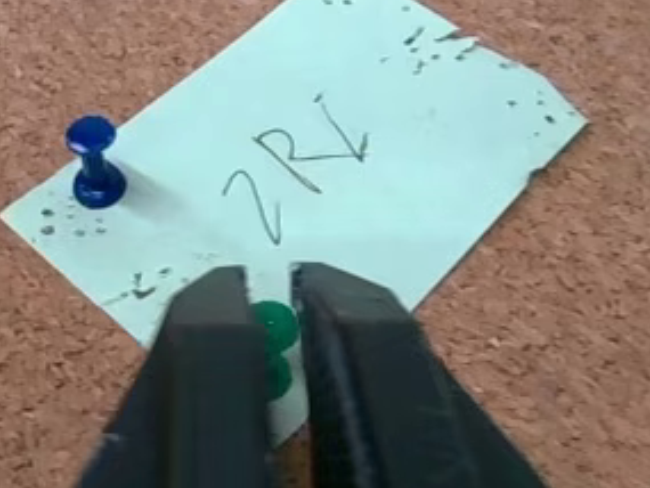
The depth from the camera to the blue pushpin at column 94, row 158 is 12 centimetres.
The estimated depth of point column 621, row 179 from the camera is 14 centimetres.
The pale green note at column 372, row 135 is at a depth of 14 centimetres.
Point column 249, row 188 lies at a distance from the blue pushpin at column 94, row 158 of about 2 centimetres.
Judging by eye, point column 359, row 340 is 8 centimetres from the camera.
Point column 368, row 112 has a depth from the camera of 14 centimetres.
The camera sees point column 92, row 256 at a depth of 12 centimetres.
